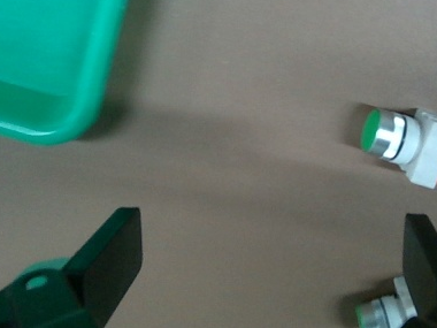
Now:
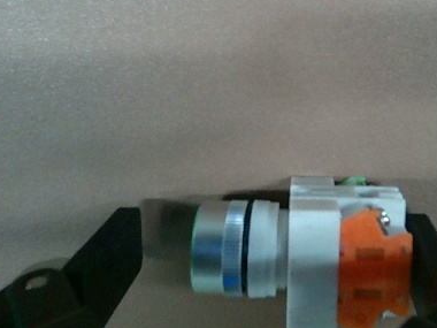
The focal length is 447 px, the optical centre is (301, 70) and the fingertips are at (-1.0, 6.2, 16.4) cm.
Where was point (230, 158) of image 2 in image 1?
[391, 89]
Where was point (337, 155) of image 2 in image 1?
out of view
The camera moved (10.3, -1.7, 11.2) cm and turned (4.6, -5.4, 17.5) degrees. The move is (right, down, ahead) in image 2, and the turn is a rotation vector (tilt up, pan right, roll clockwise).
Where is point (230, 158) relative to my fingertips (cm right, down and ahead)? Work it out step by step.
In image 1: (391, 89)
Lens distortion: small
Corrected for the turn = (391, 89) rotated by (-4.6, 5.4, -17.5) degrees = (443, 90)
Shift in x = 443 - 230 = 213 px
Pixels from centre = 443 - 301 = 142 px
Depth = (focal length * move right - pixels from centre * move ahead) / shift = (447 * 10.3 - 142 * 11.2) / 213 = (4604.1 - 1590.4) / 213 = 3013.7 / 213 = 14.1 cm
Right of the camera = (x - centre x) * depth / focal length = (230 - 301) * 14.1 / 447 = -2.2 cm
Down from the camera = (y - centre y) * depth / focal length = (158 - 70) * 14.1 / 447 = 2.8 cm
From the fingertips = (right, down, depth) - fingertips = (-2.2, 2.8, 14.1) - (-1.0, 6.2, 16.4) = (-1.2, -3.4, -2.3) cm
Is that point where the fingertips would close? no
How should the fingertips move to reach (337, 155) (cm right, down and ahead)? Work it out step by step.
In image 1: out of view, so can't triangulate
Estimated depth: about 14.4 cm
Right of the camera = (x - centre x) * depth / focal length = (337 - 301) * 14.4 / 447 = 1.2 cm
Down from the camera = (y - centre y) * depth / focal length = (155 - 70) * 14.4 / 447 = 2.7 cm
From the fingertips = (right, down, depth) - fingertips = (1.2, 2.7, 14.4) - (-1.0, 6.2, 16.4) = (2.2, -3.5, -2.0) cm
Is that point where the fingertips would close? no
